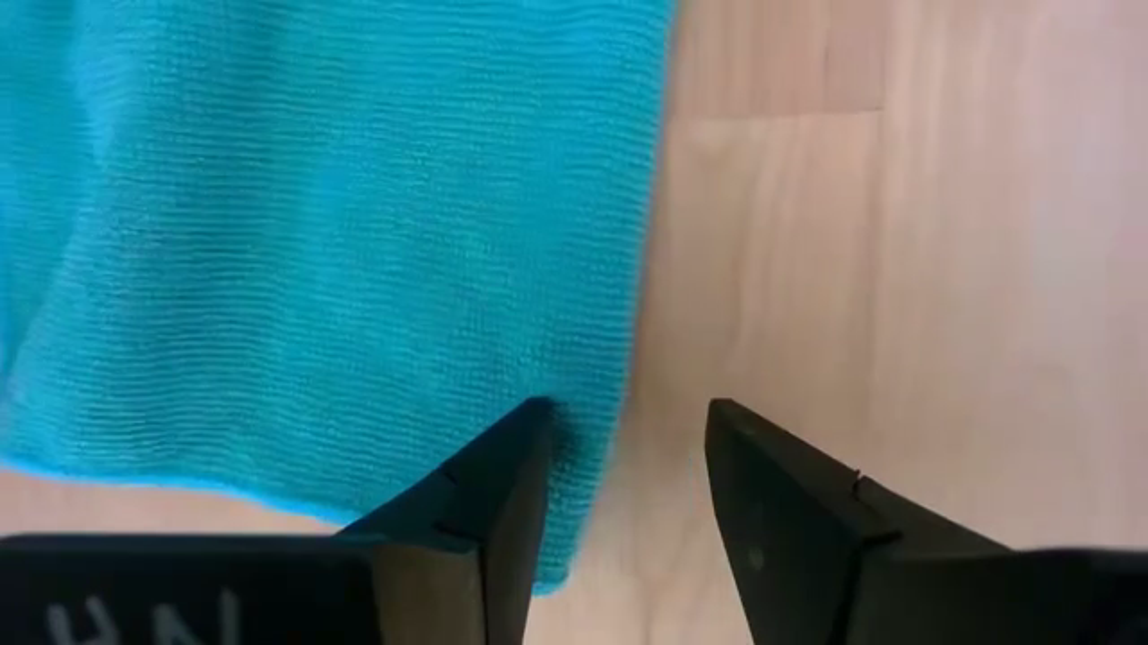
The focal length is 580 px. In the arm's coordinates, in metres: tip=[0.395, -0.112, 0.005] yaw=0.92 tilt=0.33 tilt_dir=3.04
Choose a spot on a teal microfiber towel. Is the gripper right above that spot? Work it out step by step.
Teal microfiber towel: at (325, 185)
Where the gripper would land: (636, 420)
Error right in the picture: about -0.064 m
Error up in the picture: about 0.048 m
Picture right, in the arm's axes = (cos(yaw), sin(yaw)) = (cos(0.92), sin(0.92)) = (0.606, 0.796)
Picture up, in the arm's axes = (-sin(yaw), cos(yaw)) = (-0.796, 0.606)
Move = error right * picture right + error up * picture up = -0.064 * (0.606, 0.796) + 0.048 * (-0.796, 0.606) = (-0.077, -0.022) m
Target = tip + move = (0.395, -0.112) + (-0.077, -0.022) = (0.318, -0.134) m
Distance to move = sqrt((-0.077)^2 + (-0.022)^2) = 0.080 m
Lined up (within 0.02 m)? 0.080 >= 0.02, so no
